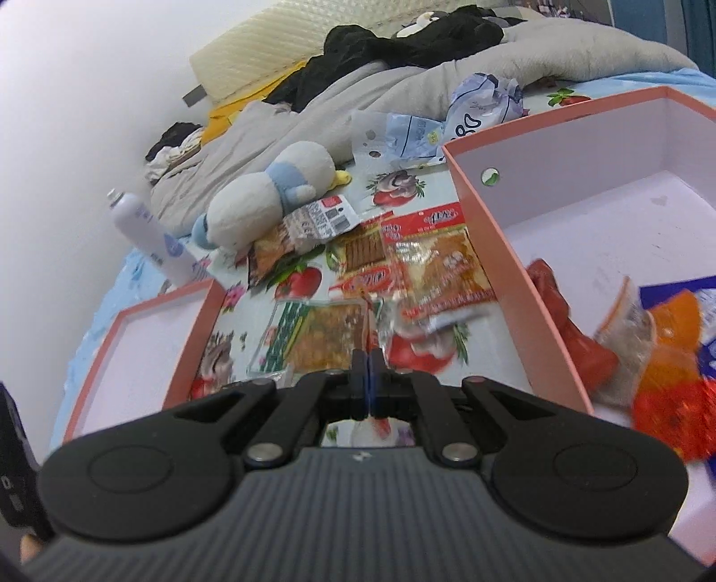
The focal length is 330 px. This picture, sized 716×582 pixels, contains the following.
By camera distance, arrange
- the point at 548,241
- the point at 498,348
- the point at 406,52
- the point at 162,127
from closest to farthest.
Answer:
the point at 498,348 → the point at 548,241 → the point at 406,52 → the point at 162,127

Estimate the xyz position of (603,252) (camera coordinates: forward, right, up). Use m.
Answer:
(0.265, 0.237, 0.024)

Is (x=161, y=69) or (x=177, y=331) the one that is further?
(x=161, y=69)

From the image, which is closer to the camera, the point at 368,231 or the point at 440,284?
the point at 440,284

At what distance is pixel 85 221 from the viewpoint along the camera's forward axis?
3.875ft

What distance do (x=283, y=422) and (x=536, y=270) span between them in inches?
9.63

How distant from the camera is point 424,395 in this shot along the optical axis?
83 mm

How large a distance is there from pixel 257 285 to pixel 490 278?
32.2cm

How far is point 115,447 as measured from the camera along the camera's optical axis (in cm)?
4.7

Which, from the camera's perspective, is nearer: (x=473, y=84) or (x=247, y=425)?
(x=247, y=425)

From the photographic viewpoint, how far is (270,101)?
1.05m

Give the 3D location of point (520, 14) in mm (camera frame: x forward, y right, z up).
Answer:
(1044, 727, 1216)

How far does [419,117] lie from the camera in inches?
20.72

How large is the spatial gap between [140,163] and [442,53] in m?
1.83

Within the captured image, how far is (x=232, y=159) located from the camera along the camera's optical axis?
85.4cm

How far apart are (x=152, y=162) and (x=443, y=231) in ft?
6.26

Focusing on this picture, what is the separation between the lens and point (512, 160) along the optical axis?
292 millimetres

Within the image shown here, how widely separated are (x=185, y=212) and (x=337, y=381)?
30.45 inches

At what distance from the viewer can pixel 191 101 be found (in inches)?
68.72

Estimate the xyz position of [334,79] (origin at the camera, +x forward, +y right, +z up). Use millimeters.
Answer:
(765, -78, 521)

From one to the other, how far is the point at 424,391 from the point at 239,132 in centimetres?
104.8

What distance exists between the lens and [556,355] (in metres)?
0.12

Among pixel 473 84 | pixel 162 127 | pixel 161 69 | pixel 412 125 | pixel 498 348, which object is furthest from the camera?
pixel 162 127
